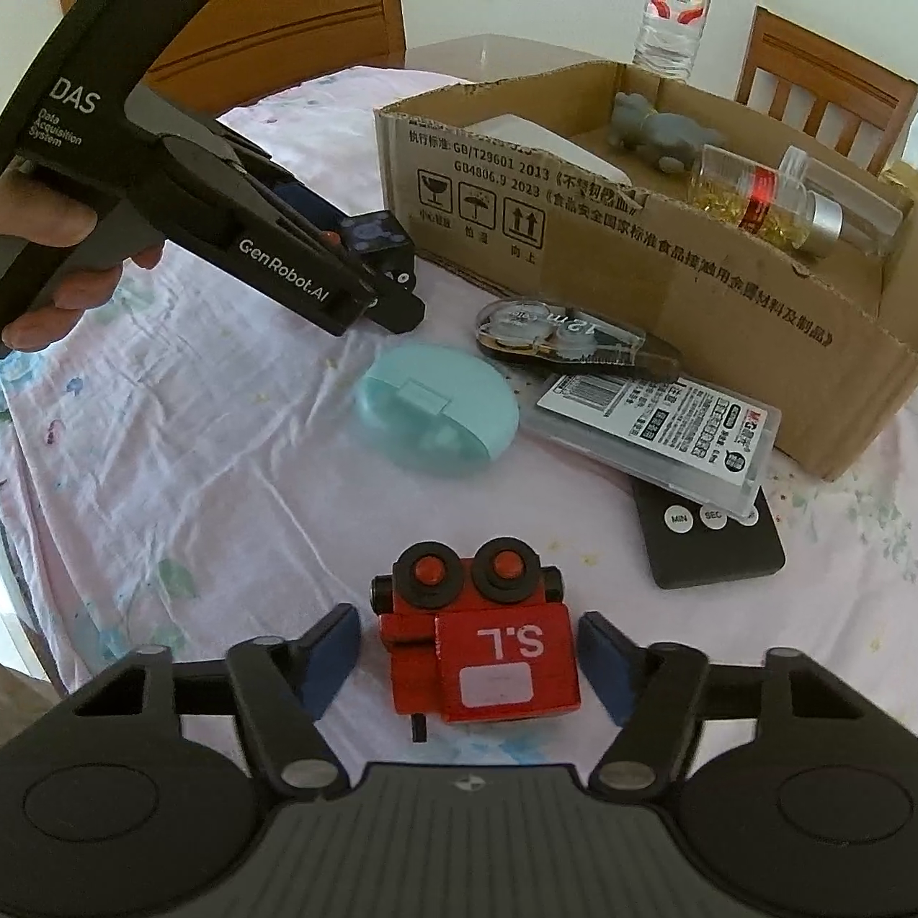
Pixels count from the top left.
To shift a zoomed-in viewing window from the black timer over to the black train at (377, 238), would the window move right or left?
Left.
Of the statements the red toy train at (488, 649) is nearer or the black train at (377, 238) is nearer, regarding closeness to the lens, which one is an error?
The black train is nearer.
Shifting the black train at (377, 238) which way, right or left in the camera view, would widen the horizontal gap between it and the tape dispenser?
Left.
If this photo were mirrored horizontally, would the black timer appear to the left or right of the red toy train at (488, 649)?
Left.
